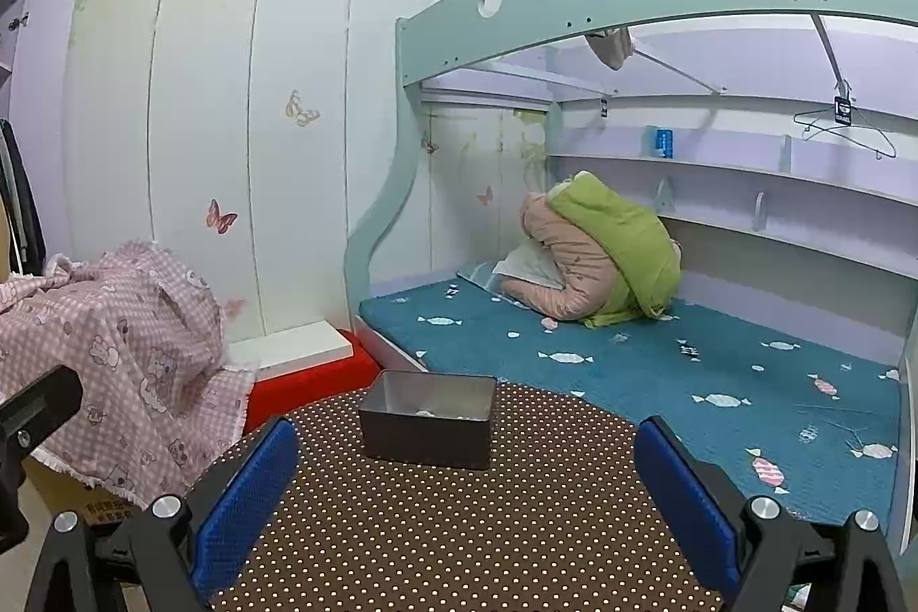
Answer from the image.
### Quick check: width of the small grey metal tin (inches)? Leave out the unit.
5.6

### Depth reading at the small grey metal tin (inches)? Leave out the unit.
16.4

